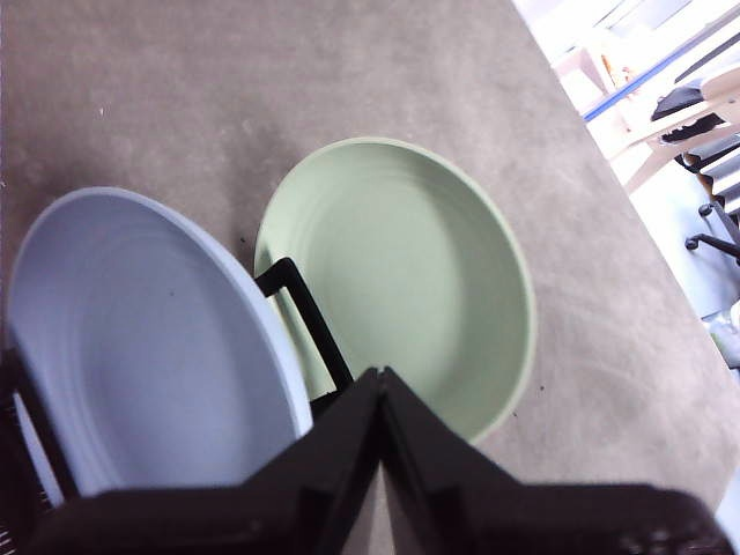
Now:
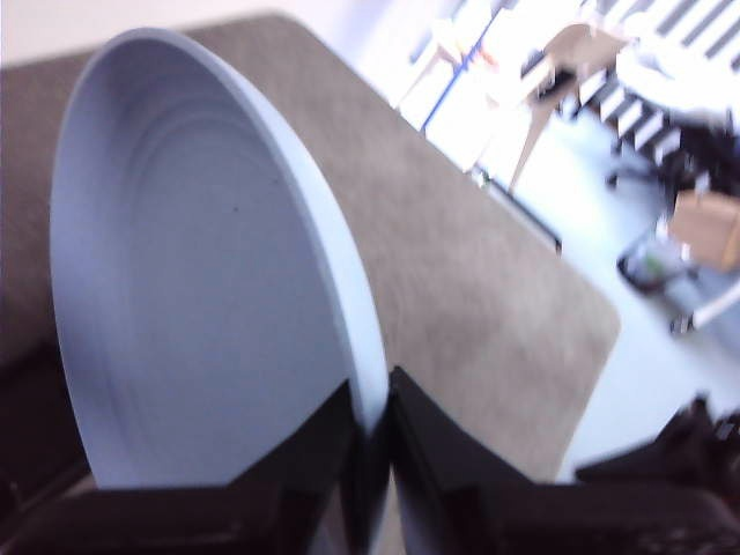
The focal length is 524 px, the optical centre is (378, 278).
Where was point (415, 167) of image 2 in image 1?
[591, 190]
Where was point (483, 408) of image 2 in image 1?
hidden
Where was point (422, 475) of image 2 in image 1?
on the gripper
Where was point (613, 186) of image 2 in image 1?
[692, 250]
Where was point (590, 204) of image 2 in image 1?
[665, 259]
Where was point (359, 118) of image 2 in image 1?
[545, 117]
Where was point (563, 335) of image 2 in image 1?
[702, 430]
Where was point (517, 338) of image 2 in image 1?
[661, 421]
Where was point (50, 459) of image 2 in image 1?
hidden
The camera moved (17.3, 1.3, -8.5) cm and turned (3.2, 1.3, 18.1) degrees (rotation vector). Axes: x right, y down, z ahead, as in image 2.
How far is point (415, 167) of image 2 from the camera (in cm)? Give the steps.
Match in image 1: (591, 190)
Lens distortion: small
Corrected for the turn = (591, 190) rotated by (-3.2, -1.3, -18.1) degrees = (543, 161)
Parallax in x = 543 - 415 = 128 px
Pixels from centre = 543 - 378 = 165 px
Depth = (focal length × move right - pixels from centre × move ahead) / parallax = (524 × 17.3 - 165 × (-8.5)) / 128 = (9065.2 - (-1402.5)) / 128 = 10467.7 / 128 = 81.8 cm
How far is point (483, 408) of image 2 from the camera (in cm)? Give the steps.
Match in image 1: hidden, so can't triangulate
Depth by eye ≈ 61.6 cm
